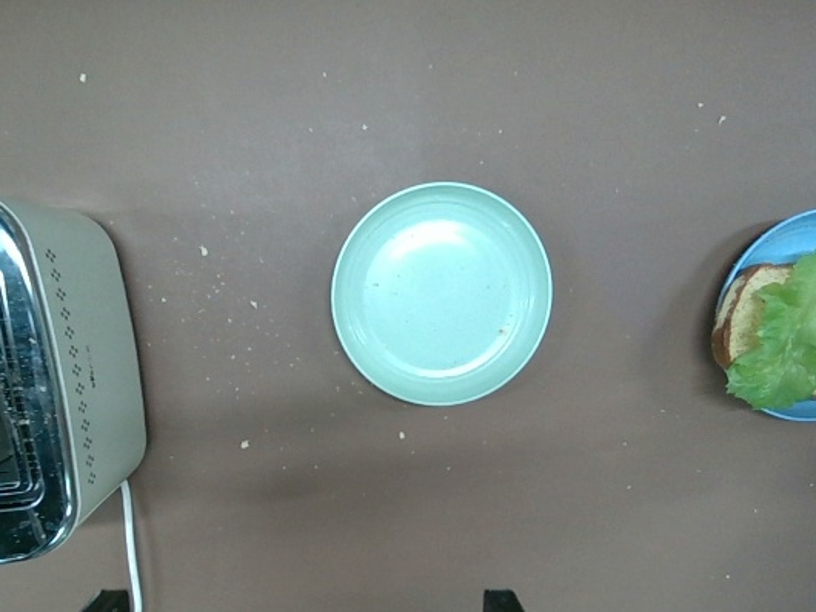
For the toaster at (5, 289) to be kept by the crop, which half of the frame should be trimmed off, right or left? right
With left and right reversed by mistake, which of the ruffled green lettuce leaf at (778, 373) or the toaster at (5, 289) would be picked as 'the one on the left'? the ruffled green lettuce leaf
